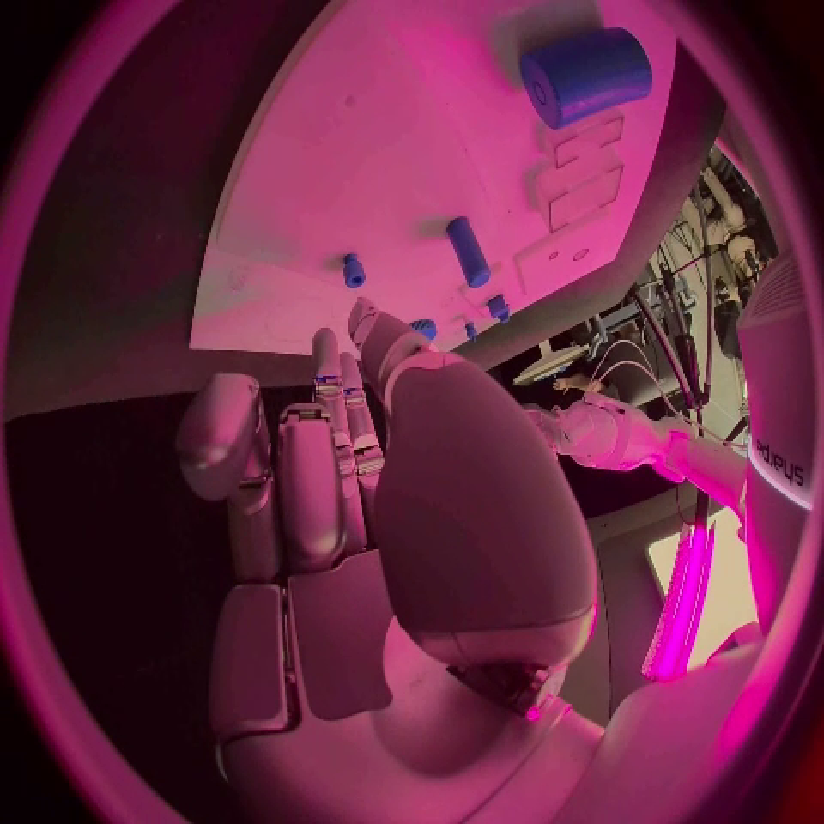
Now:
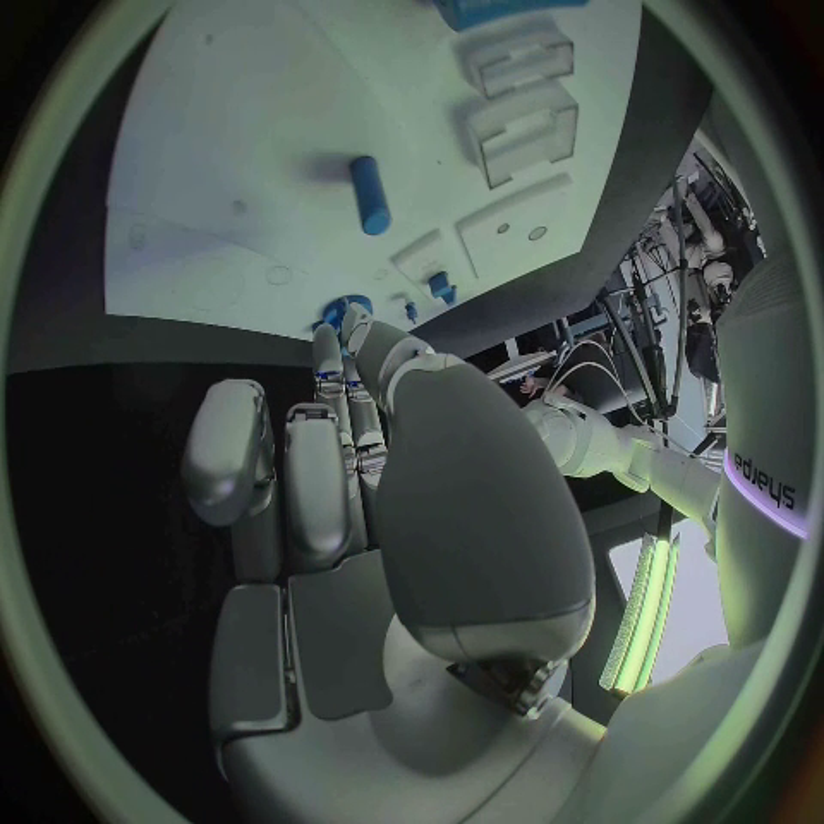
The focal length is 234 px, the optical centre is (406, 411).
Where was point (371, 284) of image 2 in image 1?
[438, 310]
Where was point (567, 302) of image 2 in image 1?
[600, 301]
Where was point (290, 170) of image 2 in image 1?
[396, 226]
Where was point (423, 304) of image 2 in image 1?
[480, 323]
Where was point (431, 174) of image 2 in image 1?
[503, 222]
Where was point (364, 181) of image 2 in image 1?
[465, 241]
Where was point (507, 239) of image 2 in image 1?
[555, 262]
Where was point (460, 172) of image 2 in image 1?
[525, 218]
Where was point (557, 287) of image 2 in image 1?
[592, 290]
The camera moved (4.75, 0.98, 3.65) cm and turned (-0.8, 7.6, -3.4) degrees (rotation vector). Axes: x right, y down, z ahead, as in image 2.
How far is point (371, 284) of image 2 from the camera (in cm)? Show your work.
Match in image 1: (438, 310)
Lens distortion: too large to triangulate
Estimated depth ≈ 23.8 cm
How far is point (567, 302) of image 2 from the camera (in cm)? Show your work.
Match in image 1: (600, 301)
Lens distortion: too large to triangulate
Estimated depth ≈ 45.5 cm
